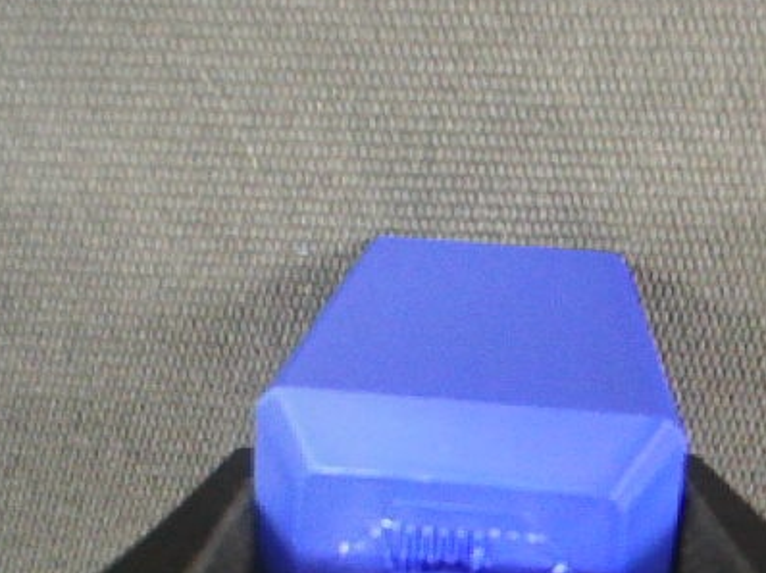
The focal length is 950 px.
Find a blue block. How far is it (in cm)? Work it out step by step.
Position in the image: (472, 445)
Edge pixels: (260, 507), (678, 507)
Size in the image = 678 - 260 = 418 px
Actual size ≈ 4.6 cm
Depth = focal length · actual size / size in the image = 950 · 4.6 / 418 = 10.5 cm
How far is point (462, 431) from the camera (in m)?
0.10
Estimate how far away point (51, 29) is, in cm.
16.8
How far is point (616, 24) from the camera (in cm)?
15.9
